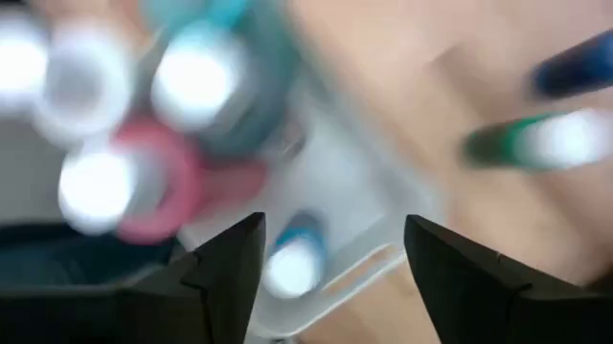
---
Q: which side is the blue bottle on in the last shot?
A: right
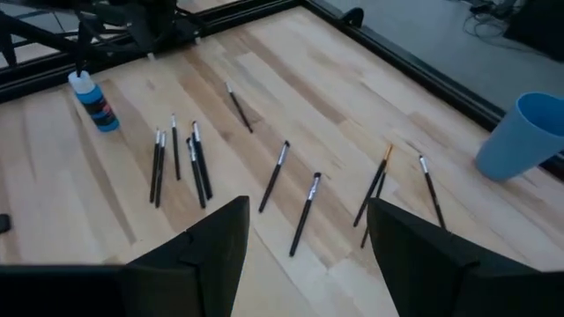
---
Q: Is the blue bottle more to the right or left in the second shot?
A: left
